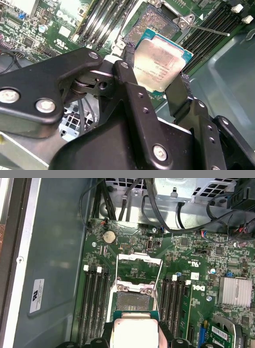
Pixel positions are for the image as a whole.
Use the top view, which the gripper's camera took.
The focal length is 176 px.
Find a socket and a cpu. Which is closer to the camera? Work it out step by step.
Socket: at (154, 24), depth ~ 22.5 cm
Cpu: at (161, 61), depth ~ 14.3 cm
Depths: 14.3 < 22.5
Closer to the camera: cpu
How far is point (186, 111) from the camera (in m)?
0.123
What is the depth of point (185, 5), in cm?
21.2
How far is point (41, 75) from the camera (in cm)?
7.2
